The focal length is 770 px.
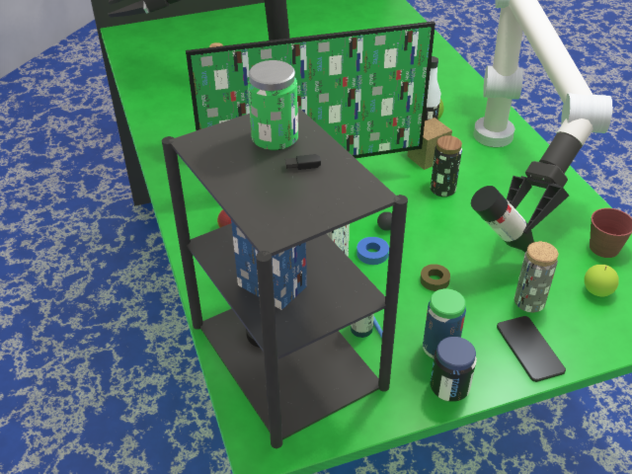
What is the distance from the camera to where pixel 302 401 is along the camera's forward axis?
1.384m

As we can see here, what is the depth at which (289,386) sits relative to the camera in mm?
1408

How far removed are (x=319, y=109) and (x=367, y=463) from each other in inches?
40.29

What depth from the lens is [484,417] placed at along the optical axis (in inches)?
54.73

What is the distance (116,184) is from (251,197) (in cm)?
207.2

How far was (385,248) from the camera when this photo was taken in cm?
166.5

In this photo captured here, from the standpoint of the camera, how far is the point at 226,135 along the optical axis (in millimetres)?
1237

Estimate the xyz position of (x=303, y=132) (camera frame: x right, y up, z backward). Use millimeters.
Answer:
(-20, 169, -1243)

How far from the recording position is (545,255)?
1.463 meters

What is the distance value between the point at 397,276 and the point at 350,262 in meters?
0.144

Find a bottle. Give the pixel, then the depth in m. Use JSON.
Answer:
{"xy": [502, 217], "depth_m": 1.507}

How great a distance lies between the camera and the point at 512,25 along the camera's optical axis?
180.1cm

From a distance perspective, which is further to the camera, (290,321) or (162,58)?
(162,58)

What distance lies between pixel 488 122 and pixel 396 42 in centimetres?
45.2

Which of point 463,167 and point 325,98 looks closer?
point 325,98

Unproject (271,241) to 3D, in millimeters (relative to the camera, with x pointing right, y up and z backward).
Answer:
(-61, -6, -1050)

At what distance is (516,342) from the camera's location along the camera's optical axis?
1.482m

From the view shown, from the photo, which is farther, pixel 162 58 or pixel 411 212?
pixel 162 58
